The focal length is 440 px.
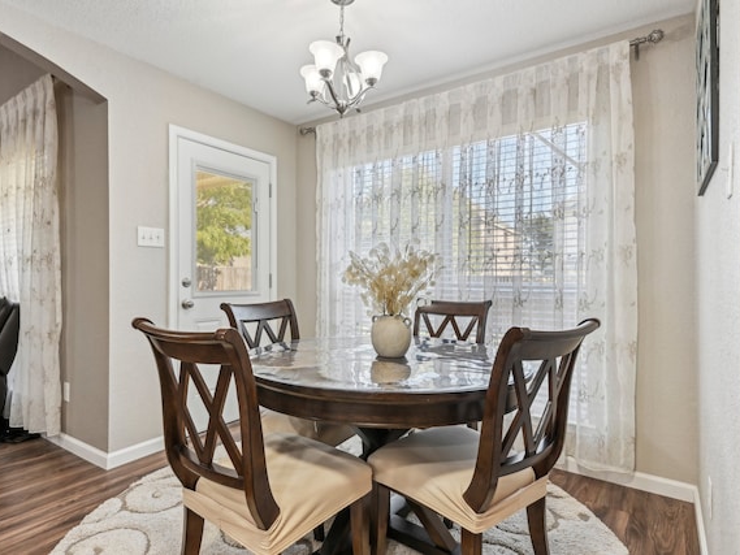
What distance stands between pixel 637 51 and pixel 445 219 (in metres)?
1.36

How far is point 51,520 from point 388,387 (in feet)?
5.99

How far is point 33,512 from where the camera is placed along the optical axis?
2063 millimetres

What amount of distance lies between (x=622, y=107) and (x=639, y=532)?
2.07 meters

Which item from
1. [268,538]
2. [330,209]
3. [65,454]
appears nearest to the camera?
[268,538]

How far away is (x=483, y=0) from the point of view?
7.20ft

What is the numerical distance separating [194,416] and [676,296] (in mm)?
3094

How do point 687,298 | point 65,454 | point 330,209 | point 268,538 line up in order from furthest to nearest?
1. point 330,209
2. point 65,454
3. point 687,298
4. point 268,538

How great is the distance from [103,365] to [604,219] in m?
2.99

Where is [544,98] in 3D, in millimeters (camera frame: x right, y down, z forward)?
(1029, -1063, 2655)

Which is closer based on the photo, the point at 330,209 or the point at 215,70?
the point at 215,70

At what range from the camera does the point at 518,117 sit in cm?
272

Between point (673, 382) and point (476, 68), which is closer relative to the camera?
point (673, 382)

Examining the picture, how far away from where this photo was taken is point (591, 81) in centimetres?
249

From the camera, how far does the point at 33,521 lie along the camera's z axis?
1.99 meters

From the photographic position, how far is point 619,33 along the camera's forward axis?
8.11 ft

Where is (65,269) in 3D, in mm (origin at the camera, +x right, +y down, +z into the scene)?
(-1996, -51, 2839)

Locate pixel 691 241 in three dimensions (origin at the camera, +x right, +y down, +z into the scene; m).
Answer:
(1.61, -0.18, 2.27)

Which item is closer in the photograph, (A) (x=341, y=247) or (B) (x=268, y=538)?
(B) (x=268, y=538)

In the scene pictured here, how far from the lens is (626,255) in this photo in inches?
93.3

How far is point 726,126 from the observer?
1174mm

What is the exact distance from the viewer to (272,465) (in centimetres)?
142

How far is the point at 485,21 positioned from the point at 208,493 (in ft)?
8.30
